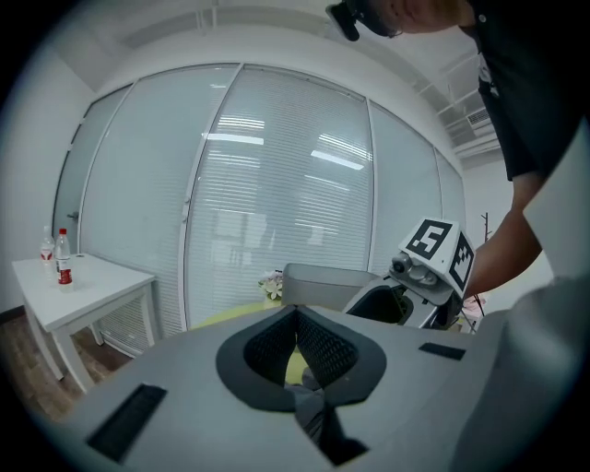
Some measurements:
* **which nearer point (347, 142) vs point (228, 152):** point (228, 152)
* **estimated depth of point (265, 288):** 53 cm
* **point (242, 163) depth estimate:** 68 cm
